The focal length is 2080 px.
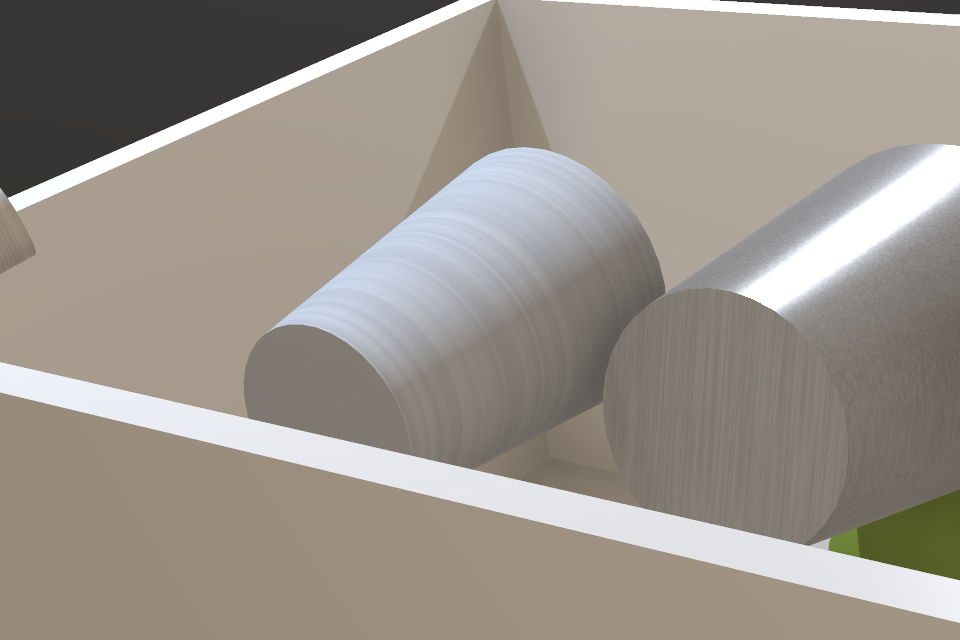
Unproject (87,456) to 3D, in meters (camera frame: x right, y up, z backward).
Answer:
(-0.077, -0.027, -0.406)

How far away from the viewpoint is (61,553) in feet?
1.392

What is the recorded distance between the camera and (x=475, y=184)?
471mm

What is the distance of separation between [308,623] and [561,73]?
12.61 inches

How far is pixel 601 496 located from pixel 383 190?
0.138 metres

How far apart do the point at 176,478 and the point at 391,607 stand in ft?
0.171

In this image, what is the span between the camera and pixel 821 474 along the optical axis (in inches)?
16.86

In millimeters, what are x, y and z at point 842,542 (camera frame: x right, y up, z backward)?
(95, -58, -546)

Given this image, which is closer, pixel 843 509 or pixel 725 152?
pixel 843 509

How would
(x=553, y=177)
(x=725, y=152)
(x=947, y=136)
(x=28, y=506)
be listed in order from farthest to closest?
1. (x=725, y=152)
2. (x=947, y=136)
3. (x=553, y=177)
4. (x=28, y=506)

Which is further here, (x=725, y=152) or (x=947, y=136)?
(x=725, y=152)

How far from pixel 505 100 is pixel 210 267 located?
0.473 ft

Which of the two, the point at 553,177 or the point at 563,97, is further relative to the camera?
the point at 563,97

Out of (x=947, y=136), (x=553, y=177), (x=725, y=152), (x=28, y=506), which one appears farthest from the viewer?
(x=725, y=152)

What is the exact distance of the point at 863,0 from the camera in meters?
1.071

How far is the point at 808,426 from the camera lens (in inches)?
16.83

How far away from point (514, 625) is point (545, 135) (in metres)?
0.350

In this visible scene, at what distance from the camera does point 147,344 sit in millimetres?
567

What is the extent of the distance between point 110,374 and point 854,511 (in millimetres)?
216

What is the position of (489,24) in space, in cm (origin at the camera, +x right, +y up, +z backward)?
(0.3, 9.6, -67.2)

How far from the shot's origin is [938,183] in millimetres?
486

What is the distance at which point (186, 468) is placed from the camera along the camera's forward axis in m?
0.389

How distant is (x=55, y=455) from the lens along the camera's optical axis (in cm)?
41.3
